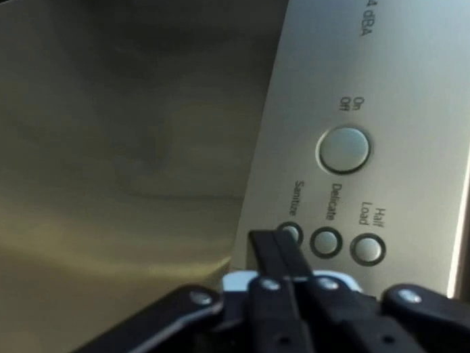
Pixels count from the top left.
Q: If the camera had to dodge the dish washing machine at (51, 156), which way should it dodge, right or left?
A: right
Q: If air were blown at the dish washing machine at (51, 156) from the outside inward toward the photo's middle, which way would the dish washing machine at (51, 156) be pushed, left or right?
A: right
